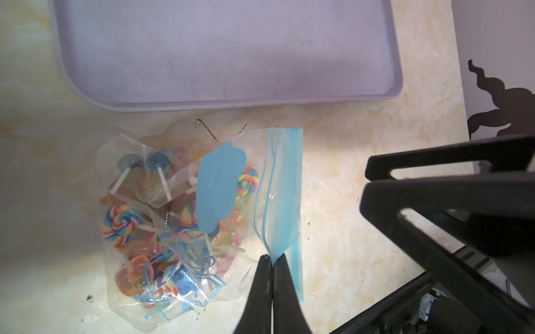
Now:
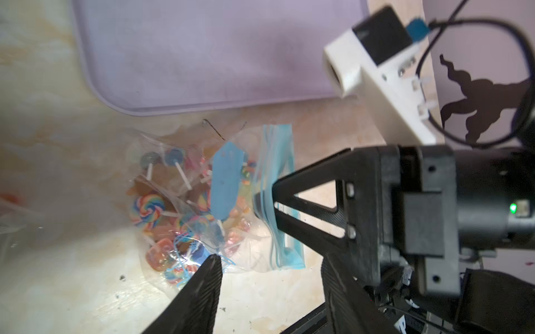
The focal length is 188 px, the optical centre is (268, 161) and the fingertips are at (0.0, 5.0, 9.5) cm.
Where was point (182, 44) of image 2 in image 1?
[178, 35]
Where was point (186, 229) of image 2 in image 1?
[164, 248]
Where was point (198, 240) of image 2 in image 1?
[178, 261]
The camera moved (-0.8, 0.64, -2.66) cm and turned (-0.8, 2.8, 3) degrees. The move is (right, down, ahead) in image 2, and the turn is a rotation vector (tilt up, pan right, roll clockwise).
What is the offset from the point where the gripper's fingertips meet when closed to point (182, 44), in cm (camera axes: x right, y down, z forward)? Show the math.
Match in image 1: (178, 35)
Lens distortion: small
With the camera's turn undone = (178, 35) rotated by (0.8, -2.8, -3) degrees = (159, 33)
Disparity in x = 159 - 182 = -23 px
Pixels from centre = 159 - 268 = -109 px
Depth = (focal length × move right - pixels from centre × move ahead) / disparity = (188 × (-0.8) - (-109) × (-2.66)) / (-23) = (-150.4 - 289.94) / (-23) = -440.34 / (-23) = 19.1 cm
Right of the camera ≈ -8.8 cm
Down from the camera ≈ -11.2 cm
From the fingertips = (right, down, depth) - fingertips = (-8.8, -11.2, 19.1) - (0.0, 5.0, 9.5) = (-8.8, -16.2, 9.6) cm
Is that point where the fingertips would close? no
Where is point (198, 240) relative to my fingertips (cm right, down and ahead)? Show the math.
Match in image 1: (178, 261)
Lens distortion: small
With the camera's turn undone = (178, 261) rotated by (0.8, -2.8, -3) degrees = (173, 265)
Disparity in x = 173 - 198 = -25 px
Pixels from centre = 173 - 268 = -95 px
Depth = (focal length × move right - pixels from centre × move ahead) / disparity = (188 × (-0.8) - (-95) × (-2.66)) / (-25) = (-150.4 - 252.7) / (-25) = -403.1 / (-25) = 16.1 cm
Right of the camera ≈ -6.0 cm
Down from the camera ≈ 6.4 cm
From the fingertips = (right, down, depth) - fingertips = (-6.0, 6.4, 16.1) - (0.0, 5.0, 9.5) = (-6.0, 1.4, 6.6) cm
Is that point where the fingertips would close? no
